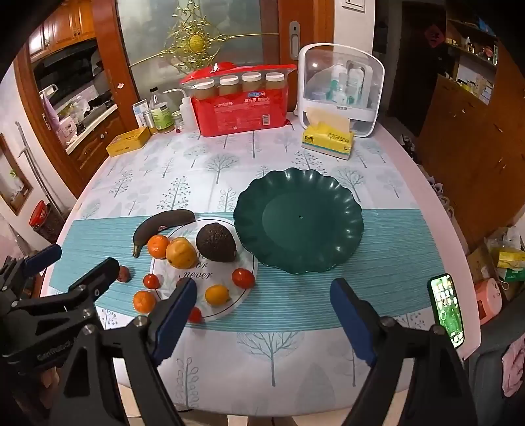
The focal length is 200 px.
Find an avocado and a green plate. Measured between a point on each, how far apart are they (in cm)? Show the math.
Avocado: at (216, 243), depth ≈ 30.4 cm
Green plate: at (298, 221), depth ≈ 36.9 cm
Difference across the image ≈ 14.2 cm
Depth difference = 36.9 − 30.4 = 6.5 cm
Straight-line distance = √(difference across the image² + depth difference²) = √(14.2² + 6.5²) = 15.6 cm
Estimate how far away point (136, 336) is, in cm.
6.5
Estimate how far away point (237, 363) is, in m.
0.236
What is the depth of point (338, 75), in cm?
46.6
